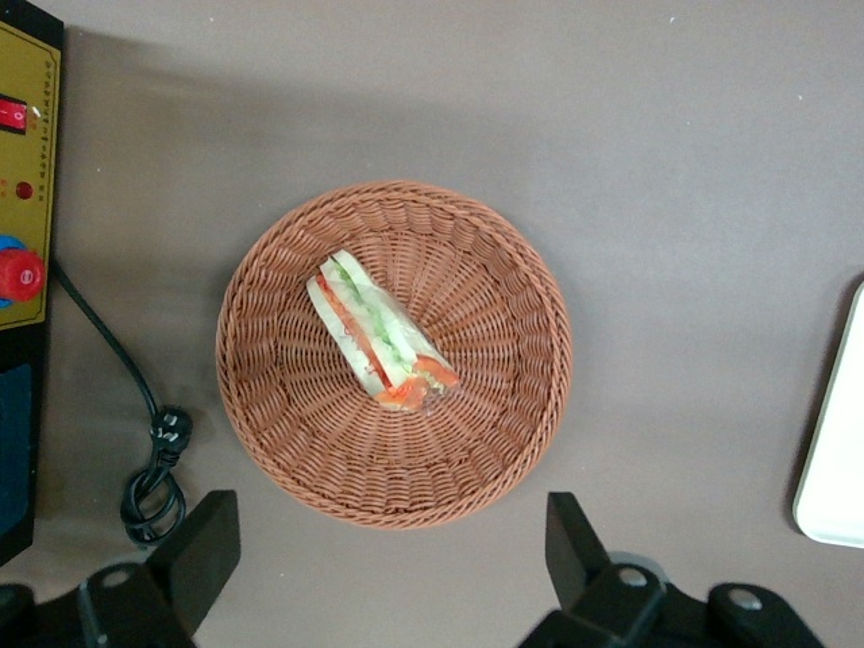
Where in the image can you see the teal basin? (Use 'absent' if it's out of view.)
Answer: absent
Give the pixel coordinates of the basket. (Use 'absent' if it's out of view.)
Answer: 486,354
